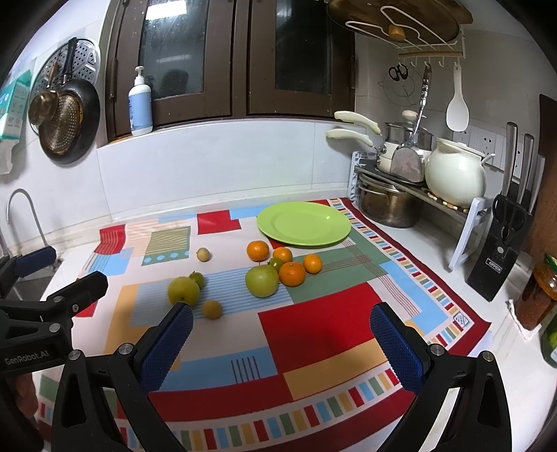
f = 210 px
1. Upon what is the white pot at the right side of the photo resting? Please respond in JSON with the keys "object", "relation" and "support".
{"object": "white pot", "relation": "on", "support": "shelf rack"}
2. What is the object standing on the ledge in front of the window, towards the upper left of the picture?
It is a white and blue bottle with a pump or spray top.
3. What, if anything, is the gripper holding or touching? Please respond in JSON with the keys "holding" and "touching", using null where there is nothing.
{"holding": null, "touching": null}
4. Is the bare green plate located at 304,223 nearer the camera than the patterned cloth located at 313,333, or is it the reverse? Tell me briefly.
Going with the patterned cloth.
